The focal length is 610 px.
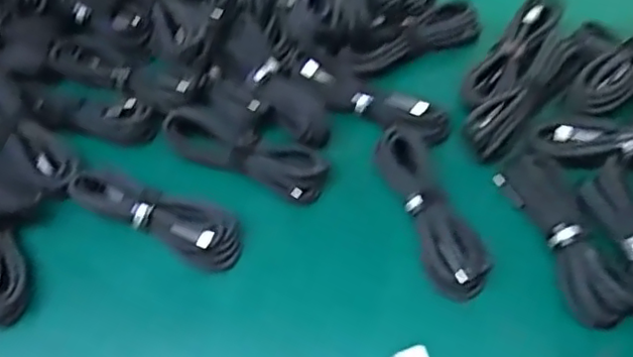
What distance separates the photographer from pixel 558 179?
14.68 inches

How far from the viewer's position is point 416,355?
340 millimetres

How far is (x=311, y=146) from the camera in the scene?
1.295 feet

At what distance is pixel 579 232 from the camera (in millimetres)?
349

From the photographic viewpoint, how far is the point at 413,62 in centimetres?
45.0

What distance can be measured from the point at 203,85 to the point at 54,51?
0.115 metres

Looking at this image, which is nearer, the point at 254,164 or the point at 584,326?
the point at 584,326

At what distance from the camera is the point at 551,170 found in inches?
14.71

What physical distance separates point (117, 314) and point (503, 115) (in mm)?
267

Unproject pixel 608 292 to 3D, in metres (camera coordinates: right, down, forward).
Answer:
(0.160, 0.063, 0.337)

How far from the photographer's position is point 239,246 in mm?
373

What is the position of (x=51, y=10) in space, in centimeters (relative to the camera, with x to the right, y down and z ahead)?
(-19.2, -12.2, 44.5)

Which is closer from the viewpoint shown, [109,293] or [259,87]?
[109,293]

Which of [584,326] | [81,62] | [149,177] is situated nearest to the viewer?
[584,326]

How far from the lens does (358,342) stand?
35.6 centimetres

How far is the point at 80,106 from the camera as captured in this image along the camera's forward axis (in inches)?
16.49

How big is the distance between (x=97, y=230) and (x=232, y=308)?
97 mm

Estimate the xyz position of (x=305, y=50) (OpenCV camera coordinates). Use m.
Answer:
(-0.007, -0.089, 0.429)

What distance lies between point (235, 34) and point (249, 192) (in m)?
0.121

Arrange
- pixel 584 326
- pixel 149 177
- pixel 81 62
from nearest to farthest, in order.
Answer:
pixel 584 326 → pixel 149 177 → pixel 81 62

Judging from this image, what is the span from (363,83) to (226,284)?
0.549 ft

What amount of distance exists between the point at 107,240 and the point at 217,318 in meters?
0.083

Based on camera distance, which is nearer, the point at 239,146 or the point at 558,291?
the point at 558,291
